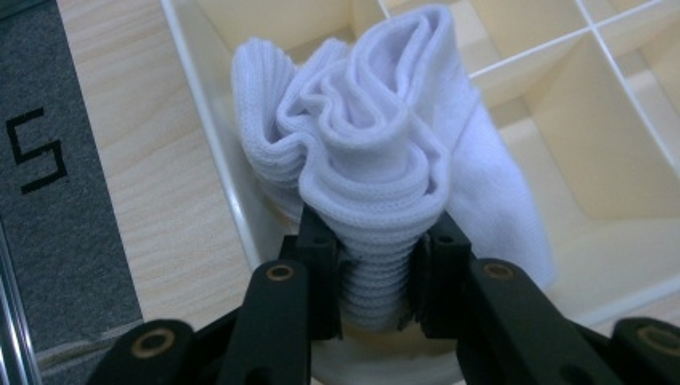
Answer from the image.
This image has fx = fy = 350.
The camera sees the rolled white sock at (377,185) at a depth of 0.076 m.
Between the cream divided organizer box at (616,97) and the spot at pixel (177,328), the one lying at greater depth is the cream divided organizer box at (616,97).
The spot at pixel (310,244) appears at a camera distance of 0.076 m.
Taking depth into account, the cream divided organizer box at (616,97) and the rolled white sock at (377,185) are 0.089 m apart.
